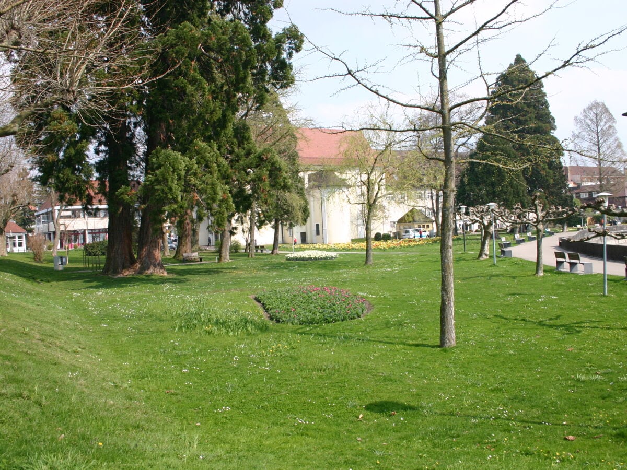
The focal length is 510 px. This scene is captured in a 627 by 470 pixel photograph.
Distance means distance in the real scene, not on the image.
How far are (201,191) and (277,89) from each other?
8.92 m

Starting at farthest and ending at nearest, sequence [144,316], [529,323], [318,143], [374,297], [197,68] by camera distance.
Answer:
1. [318,143]
2. [197,68]
3. [374,297]
4. [144,316]
5. [529,323]

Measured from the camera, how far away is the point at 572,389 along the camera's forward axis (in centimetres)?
714

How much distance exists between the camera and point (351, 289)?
63.3 ft

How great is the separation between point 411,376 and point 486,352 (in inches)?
78.8

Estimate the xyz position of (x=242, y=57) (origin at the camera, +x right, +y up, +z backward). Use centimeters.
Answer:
(-321, 805, -2330)

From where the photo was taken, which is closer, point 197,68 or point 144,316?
point 144,316

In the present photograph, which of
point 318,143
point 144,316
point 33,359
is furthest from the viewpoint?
point 318,143

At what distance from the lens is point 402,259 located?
1273 inches

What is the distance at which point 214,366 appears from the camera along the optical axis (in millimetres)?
9164

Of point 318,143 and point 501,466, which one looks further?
point 318,143

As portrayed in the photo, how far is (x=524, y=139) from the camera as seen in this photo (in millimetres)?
10273

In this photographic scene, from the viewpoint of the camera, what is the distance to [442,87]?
942 cm

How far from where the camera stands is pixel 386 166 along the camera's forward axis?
2967 centimetres

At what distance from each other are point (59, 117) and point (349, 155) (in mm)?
17037

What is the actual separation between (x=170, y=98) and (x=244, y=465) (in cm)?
2014

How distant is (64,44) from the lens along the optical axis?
928 cm

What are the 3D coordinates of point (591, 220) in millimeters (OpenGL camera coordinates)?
(32070, 1720, -59281)

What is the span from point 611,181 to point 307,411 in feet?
238

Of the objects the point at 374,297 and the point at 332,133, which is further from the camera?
the point at 374,297

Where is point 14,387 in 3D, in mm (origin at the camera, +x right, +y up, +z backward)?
(-3428, -1751, -5883)

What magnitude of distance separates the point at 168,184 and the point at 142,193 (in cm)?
190

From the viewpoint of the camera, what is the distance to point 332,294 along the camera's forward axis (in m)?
16.4
